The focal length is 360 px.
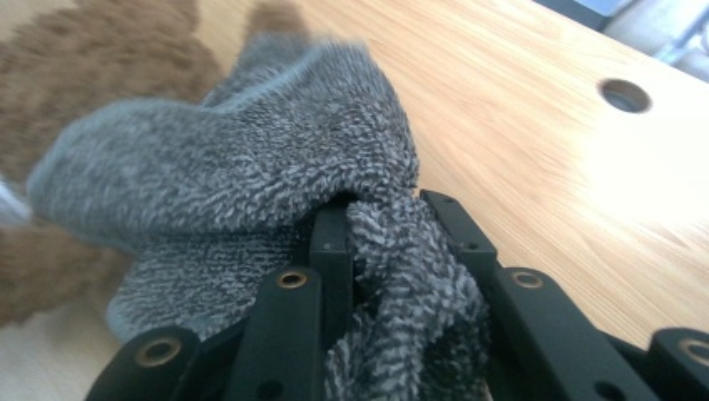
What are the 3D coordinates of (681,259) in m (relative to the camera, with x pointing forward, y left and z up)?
(0.263, -0.238, -0.044)

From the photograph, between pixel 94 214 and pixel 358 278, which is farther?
pixel 94 214

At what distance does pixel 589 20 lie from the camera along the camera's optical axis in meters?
1.443

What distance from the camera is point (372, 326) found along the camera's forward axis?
7.6 centimetres

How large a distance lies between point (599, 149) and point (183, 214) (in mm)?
344

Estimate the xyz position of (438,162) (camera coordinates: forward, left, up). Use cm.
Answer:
(29.9, -7.0, 3.1)

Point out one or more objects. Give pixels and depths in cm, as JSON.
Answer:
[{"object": "grey towel", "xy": [251, 176], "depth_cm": 10.0}]

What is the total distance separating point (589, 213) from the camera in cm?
28.0

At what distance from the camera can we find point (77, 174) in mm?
119

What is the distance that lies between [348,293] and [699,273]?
1.012 feet

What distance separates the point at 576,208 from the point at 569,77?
16.1 centimetres

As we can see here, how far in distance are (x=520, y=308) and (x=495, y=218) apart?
0.738 ft

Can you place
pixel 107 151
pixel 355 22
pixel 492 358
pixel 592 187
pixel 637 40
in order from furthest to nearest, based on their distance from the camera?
1. pixel 637 40
2. pixel 355 22
3. pixel 592 187
4. pixel 107 151
5. pixel 492 358

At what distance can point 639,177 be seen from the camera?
30.1cm

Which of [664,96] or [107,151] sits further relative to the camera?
[664,96]

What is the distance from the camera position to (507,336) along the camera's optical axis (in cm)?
6.5

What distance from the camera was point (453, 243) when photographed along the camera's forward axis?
0.081 meters

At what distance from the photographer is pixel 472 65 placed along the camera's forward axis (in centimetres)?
36.8
